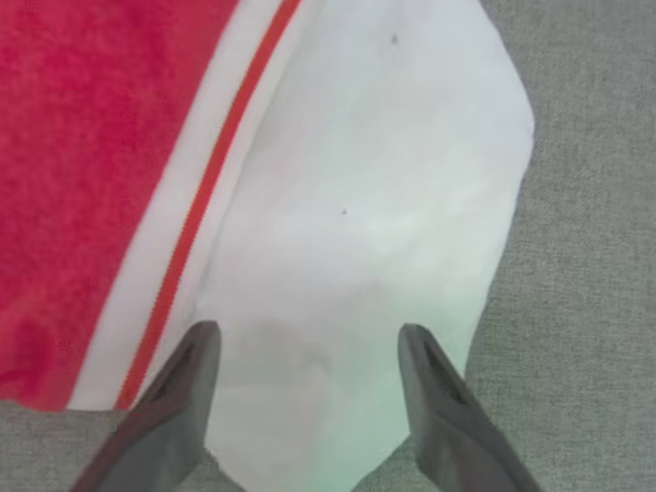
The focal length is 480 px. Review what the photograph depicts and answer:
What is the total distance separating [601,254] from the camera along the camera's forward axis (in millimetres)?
158

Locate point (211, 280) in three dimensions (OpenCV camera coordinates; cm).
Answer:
(-3.1, 0.9, 12.6)

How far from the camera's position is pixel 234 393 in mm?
125

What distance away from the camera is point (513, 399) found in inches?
5.86

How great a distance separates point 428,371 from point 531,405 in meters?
0.076

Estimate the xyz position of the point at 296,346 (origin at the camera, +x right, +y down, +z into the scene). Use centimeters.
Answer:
(-0.9, 2.7, 12.8)

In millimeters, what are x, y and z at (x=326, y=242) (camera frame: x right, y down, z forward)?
(0, -1, 128)

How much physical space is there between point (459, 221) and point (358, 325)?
0.143ft

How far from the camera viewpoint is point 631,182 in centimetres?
16.4

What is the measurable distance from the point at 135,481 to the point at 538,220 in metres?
0.135

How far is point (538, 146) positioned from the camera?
15.6cm

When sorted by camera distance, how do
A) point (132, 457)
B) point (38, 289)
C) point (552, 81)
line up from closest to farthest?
point (132, 457) < point (38, 289) < point (552, 81)

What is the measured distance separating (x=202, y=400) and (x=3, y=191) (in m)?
0.078

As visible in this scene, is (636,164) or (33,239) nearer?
(33,239)

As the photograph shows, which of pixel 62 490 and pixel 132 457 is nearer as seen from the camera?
pixel 132 457

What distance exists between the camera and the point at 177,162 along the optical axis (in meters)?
0.124

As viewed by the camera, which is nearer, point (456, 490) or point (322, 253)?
point (456, 490)

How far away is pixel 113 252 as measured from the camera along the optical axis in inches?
4.75

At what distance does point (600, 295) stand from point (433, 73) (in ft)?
0.290

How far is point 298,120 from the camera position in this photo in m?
0.130

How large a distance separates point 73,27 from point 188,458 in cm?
11.2

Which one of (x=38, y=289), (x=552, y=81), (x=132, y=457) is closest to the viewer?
(x=132, y=457)

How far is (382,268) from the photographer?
13.2 centimetres
